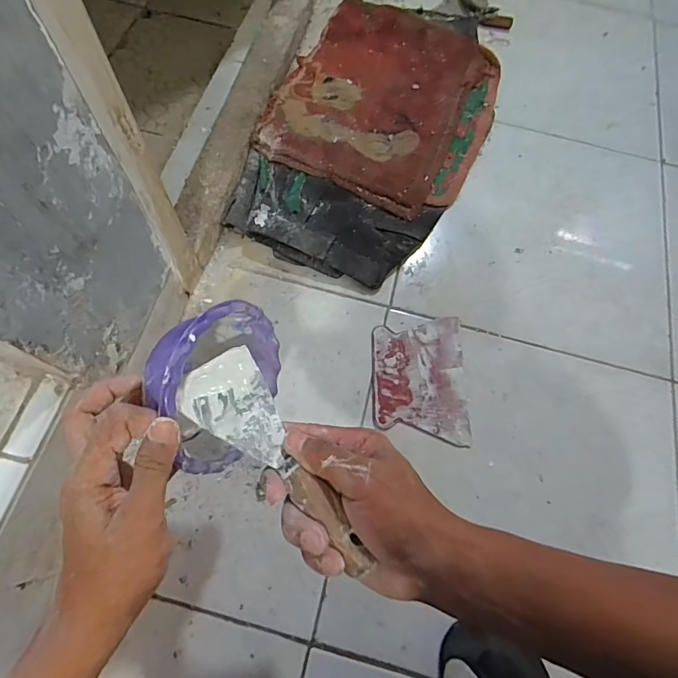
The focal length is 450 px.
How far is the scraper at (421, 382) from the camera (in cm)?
59.8
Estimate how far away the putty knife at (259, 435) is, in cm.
30.4
